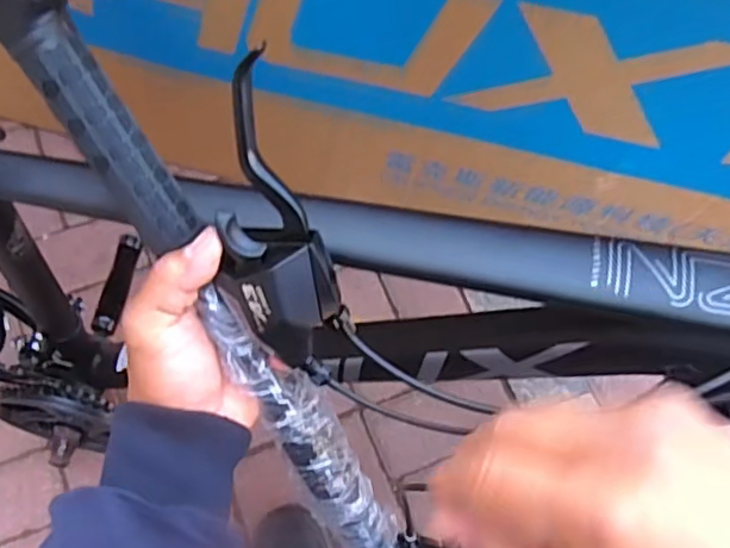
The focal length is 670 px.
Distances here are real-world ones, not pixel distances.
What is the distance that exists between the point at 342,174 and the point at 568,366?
50.5 centimetres

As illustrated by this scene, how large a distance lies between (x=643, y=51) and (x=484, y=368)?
0.33 meters

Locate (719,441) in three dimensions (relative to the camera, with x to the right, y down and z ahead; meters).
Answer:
(0.128, 0.063, 0.264)

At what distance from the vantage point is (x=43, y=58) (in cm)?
29.2

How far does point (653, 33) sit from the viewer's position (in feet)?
2.02

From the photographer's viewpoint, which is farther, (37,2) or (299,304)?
(299,304)

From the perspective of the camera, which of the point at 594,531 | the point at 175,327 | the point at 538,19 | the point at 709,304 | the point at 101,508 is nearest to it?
the point at 594,531

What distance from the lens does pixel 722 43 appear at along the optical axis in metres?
0.61

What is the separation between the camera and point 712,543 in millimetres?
232

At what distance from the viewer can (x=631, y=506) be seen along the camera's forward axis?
0.23m

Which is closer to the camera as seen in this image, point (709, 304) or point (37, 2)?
point (37, 2)

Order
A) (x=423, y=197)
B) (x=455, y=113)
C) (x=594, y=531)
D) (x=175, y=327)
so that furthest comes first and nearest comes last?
(x=423, y=197), (x=455, y=113), (x=175, y=327), (x=594, y=531)

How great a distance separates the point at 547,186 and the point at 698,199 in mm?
156

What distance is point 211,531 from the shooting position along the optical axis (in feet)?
1.04

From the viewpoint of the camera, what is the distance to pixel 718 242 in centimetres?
84.3

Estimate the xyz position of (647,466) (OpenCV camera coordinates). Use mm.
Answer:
(92, 64, 233)

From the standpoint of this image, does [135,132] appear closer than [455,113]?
Yes

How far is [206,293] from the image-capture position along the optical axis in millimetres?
349

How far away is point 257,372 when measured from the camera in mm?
380

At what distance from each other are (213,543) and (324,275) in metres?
0.15

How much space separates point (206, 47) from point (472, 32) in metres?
0.27

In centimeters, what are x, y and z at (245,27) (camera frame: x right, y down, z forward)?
(-12.1, -24.2, 67.9)

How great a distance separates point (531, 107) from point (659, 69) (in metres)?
0.11
